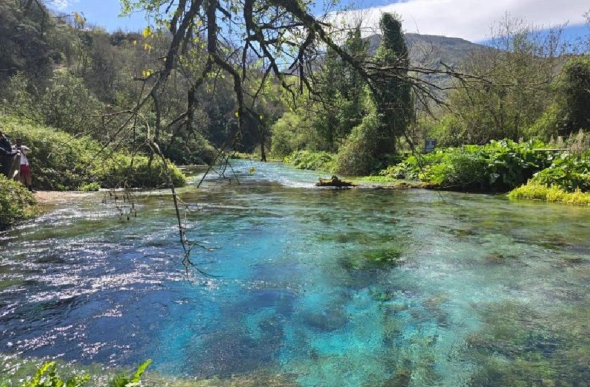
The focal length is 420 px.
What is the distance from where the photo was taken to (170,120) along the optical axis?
3848 mm

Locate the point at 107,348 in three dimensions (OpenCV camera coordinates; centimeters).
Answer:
(-192, 159, 434)

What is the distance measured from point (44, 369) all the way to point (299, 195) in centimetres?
1404

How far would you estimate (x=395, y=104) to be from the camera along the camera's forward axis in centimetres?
351

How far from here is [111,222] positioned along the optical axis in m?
10.3

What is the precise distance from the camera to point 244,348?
4355 mm

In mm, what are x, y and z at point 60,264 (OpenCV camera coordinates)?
(-3861, 1177, 6961)

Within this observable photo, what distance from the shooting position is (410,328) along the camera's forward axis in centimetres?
482

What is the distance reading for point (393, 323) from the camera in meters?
4.96

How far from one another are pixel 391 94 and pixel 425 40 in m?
1.67

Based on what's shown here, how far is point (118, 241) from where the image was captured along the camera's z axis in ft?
27.9

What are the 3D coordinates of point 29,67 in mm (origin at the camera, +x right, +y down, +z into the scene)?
(-27655, -13195, 44062)

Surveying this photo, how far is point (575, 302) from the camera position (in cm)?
541

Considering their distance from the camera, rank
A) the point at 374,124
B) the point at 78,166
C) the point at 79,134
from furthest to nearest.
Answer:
the point at 374,124 → the point at 78,166 → the point at 79,134

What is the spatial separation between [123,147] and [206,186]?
16223 mm

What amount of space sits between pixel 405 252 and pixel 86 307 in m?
5.37

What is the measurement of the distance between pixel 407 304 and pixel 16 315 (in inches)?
189

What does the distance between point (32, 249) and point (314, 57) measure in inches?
257

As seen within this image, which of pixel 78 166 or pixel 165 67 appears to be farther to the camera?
pixel 78 166

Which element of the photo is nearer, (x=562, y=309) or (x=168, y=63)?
(x=168, y=63)

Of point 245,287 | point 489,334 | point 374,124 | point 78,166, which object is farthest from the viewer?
point 374,124

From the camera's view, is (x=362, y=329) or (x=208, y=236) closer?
(x=362, y=329)

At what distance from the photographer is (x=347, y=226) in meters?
10.2
